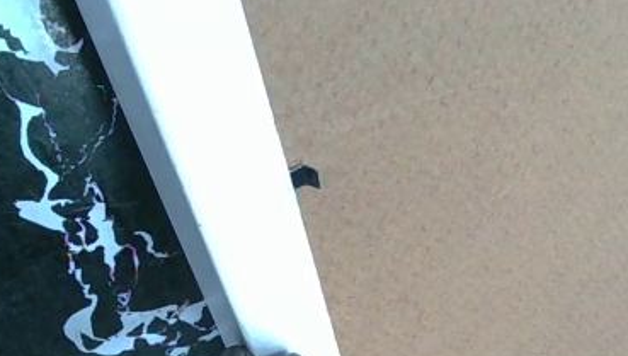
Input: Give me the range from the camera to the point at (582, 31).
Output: 16.1 cm
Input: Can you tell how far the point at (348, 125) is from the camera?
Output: 14.1 cm
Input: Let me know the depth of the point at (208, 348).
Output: 16.7 cm
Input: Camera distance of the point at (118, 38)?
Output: 10.9 cm
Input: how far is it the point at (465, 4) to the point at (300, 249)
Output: 5.5 cm
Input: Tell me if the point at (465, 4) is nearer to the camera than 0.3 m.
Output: Yes
